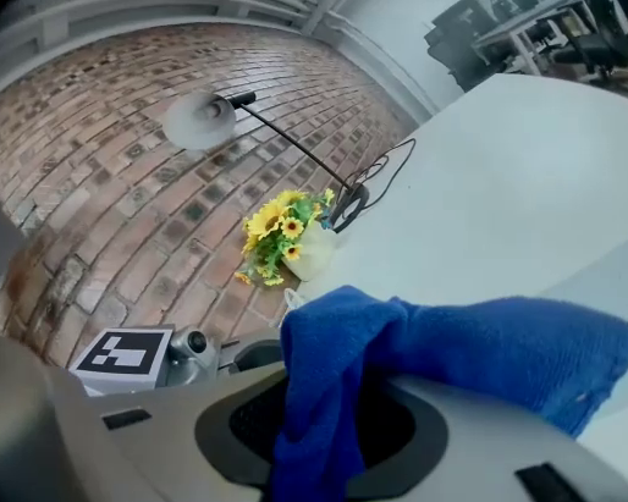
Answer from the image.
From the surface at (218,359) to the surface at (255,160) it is 20.8 in.
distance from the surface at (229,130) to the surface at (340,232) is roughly 14.3 in
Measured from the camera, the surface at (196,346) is 4.6 in away.
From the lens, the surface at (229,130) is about 15.1 in away.
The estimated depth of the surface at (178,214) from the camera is 13.7 in.
